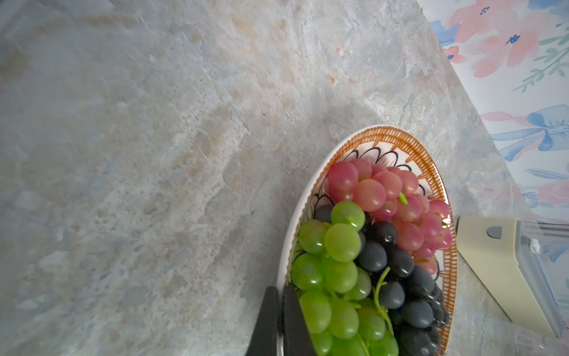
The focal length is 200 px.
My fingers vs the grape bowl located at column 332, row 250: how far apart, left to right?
2.7 centimetres right
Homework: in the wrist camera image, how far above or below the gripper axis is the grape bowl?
1.1 centimetres up
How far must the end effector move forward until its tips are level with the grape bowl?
1.5 centimetres
